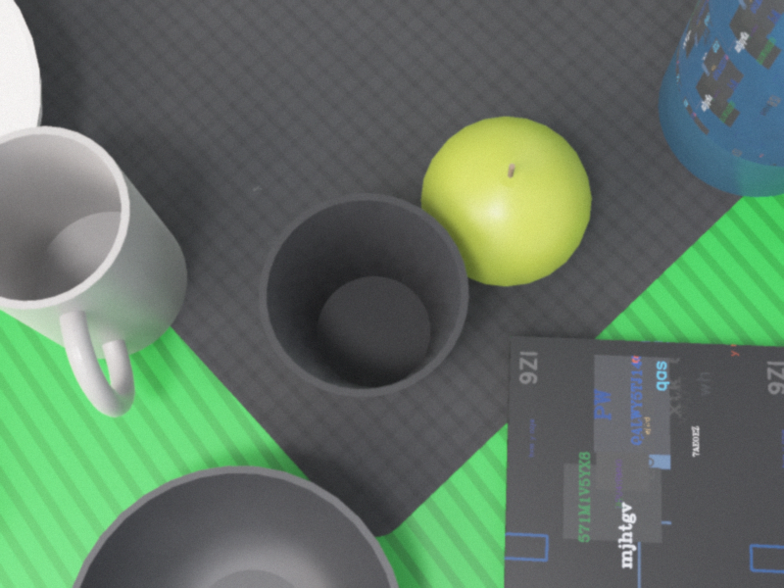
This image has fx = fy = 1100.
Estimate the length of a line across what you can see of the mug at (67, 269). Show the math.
Physical span: about 6.7 cm
Edges: (18, 318), (142, 198)
Span in the image = sqrt((142 - 18)^2 + (318 - 198)^2) = 173 px
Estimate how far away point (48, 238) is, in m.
0.508
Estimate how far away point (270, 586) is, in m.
0.474
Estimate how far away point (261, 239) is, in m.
0.514
